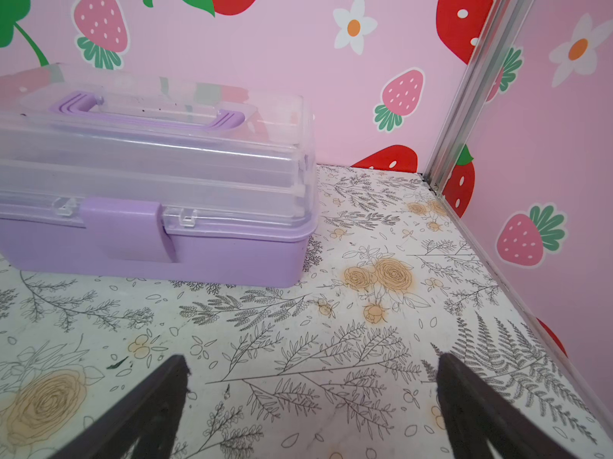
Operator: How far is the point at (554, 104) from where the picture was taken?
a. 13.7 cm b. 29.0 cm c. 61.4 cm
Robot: b
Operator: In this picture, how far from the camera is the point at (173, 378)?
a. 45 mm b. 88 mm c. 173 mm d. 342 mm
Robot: b
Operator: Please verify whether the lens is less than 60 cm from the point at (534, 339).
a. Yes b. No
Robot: a
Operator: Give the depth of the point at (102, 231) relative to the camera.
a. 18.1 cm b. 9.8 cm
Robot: a
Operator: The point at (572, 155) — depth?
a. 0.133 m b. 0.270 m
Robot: b
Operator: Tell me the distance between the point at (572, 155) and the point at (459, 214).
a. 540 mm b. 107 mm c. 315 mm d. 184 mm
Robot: d
